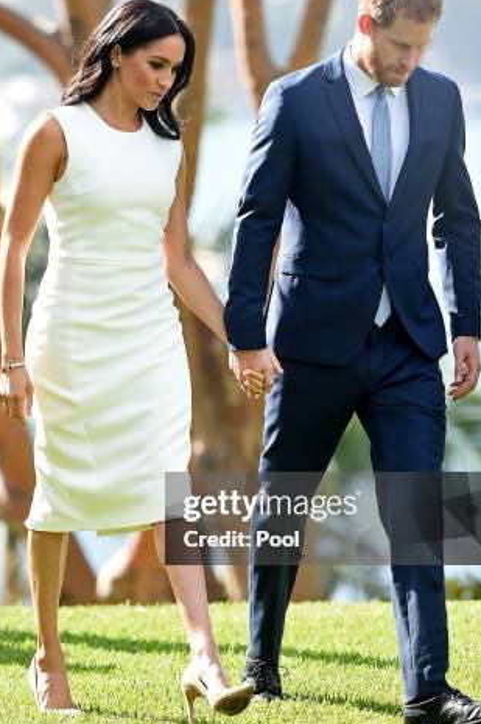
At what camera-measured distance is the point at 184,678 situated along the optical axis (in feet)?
30.3

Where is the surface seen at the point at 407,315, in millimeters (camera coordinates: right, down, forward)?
(426, -120, 9367)

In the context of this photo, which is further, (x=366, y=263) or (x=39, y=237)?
(x=39, y=237)

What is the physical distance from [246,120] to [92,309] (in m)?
19.2

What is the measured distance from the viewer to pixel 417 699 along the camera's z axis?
932cm

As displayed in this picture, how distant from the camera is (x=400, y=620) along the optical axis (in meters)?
9.43

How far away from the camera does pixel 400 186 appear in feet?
30.6

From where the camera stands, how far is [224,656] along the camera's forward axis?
38.2 feet

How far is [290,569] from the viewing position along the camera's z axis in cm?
991

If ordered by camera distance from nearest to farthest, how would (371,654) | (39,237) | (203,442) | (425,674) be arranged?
(425,674), (371,654), (203,442), (39,237)

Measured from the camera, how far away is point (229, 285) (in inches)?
368

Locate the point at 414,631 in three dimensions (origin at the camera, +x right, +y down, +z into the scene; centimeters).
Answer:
(44, 69, 933)

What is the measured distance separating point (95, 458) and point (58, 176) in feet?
2.49

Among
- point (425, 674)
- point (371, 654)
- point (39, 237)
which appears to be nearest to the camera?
point (425, 674)

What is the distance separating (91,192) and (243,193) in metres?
0.39

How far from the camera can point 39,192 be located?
30.6 feet

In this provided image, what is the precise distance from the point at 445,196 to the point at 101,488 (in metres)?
1.19

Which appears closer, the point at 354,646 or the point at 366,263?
the point at 366,263

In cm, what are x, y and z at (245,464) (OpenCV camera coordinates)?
(3, 70, 2477)

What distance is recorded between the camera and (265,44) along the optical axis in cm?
2364

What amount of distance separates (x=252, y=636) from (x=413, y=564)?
0.86 meters

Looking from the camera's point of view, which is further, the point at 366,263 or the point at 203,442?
the point at 203,442

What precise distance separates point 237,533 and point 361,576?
6.98 meters
